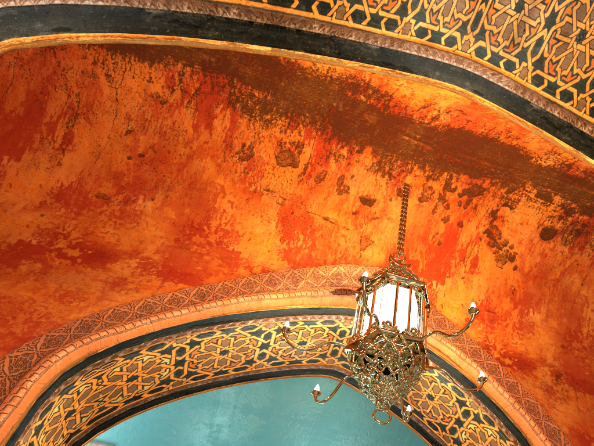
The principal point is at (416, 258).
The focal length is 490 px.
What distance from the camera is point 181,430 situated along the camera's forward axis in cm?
593

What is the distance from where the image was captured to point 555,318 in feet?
16.1

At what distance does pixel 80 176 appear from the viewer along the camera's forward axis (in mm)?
4020

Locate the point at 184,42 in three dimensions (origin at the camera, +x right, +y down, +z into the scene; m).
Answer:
(-1.10, -1.01, 2.31)

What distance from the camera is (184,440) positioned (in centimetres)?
608

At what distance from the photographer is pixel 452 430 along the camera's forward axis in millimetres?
4636

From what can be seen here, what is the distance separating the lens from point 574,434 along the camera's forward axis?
416 cm

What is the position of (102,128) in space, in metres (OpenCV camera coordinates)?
(-2.61, -1.08, 4.09)

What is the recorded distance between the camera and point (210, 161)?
4271mm

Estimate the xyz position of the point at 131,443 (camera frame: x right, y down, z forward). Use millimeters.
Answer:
(-3518, 2315, 6173)

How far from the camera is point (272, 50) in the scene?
8.41ft

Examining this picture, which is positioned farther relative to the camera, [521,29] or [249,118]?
[249,118]

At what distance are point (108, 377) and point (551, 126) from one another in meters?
3.50

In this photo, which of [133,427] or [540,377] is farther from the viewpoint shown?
[133,427]

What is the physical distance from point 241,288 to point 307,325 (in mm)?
696

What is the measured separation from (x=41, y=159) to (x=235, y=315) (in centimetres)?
202

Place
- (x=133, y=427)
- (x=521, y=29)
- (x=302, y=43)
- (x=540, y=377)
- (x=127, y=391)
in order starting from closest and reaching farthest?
(x=302, y=43) → (x=521, y=29) → (x=127, y=391) → (x=540, y=377) → (x=133, y=427)

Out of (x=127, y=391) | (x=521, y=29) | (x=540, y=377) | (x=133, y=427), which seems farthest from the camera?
(x=133, y=427)

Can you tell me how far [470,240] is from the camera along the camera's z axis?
4.76 meters

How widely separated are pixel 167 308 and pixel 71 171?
150 cm

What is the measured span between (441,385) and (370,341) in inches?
77.3

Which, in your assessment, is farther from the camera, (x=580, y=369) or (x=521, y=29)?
(x=580, y=369)

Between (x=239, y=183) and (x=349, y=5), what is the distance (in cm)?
222
